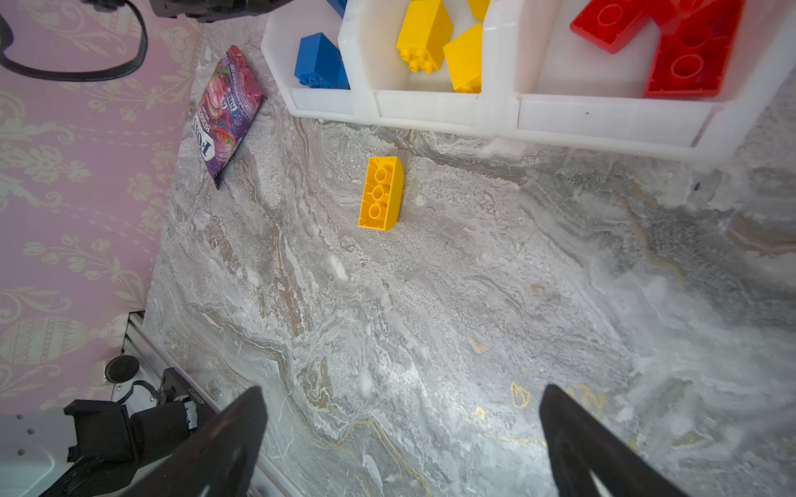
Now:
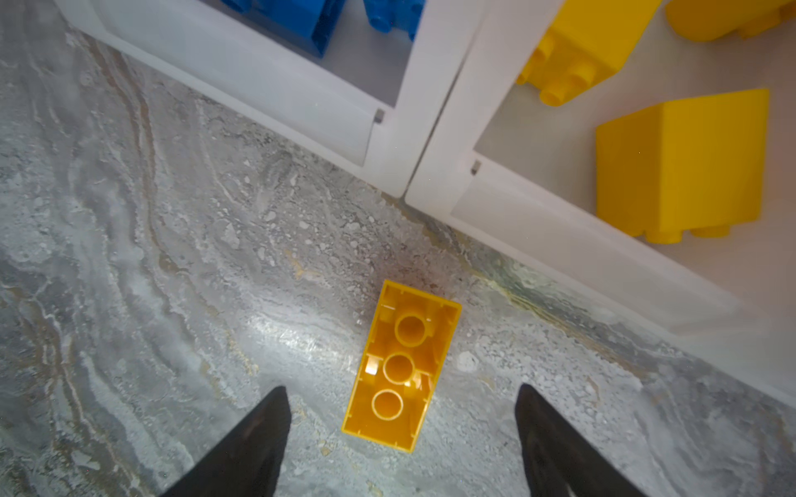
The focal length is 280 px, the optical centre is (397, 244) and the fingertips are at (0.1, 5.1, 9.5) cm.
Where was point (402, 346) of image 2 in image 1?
[378, 183]
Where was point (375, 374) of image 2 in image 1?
[370, 199]
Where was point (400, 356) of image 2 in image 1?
[378, 187]
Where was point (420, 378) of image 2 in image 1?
[385, 196]
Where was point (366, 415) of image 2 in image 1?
[367, 218]
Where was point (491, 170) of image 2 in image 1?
[380, 93]
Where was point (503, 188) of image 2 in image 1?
[390, 97]
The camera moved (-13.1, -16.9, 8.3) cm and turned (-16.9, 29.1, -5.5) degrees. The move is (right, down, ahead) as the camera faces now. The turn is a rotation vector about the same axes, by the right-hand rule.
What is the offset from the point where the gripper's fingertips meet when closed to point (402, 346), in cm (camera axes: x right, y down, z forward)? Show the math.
In image 1: (378, 183)
Lens distortion: small
Without the rotation = (378, 183) rotated by (16.9, -29.1, 5.5) degrees = (213, 52)
Shift in y = 52 - 346 = -294 px
Pixels from centre = 52 - 244 = -192 px
Depth = (focal length * move down - pixels from centre * move ahead) / shift = (280 * (-16.9) - (-192) * 8.3) / (-294) = (-4732 - (-1593.6)) / (-294) = -3138.4 / (-294) = 10.7 cm
Right of the camera: about 0.2 cm
Down from the camera: about 3.7 cm
Offset = (right, down, depth) - fingertips = (0.2, 3.7, 10.7) - (0.1, 5.1, 9.5) = (0.1, -1.4, 1.2) cm
Would closing now pinch that exact spot? no
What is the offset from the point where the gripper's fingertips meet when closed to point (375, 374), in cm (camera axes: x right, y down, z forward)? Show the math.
In image 1: (370, 199)
Lens distortion: small
Without the rotation = (370, 199) rotated by (16.9, -29.1, 5.5) degrees = (200, 72)
Shift in y = 72 - 374 = -302 px
Pixels from centre = 72 - 244 = -172 px
Depth = (focal length * move down - pixels from centre * move ahead) / shift = (280 * (-16.9) - (-172) * 8.3) / (-302) = (-4732 - (-1427.6)) / (-302) = -3304.4 / (-302) = 10.9 cm
Right of the camera: about -0.9 cm
Down from the camera: about 4.8 cm
Offset = (right, down, depth) - fingertips = (-0.9, 4.8, 10.9) - (0.1, 5.1, 9.5) = (-1.0, -0.3, 1.4) cm
Would closing now pinch that exact spot? maybe
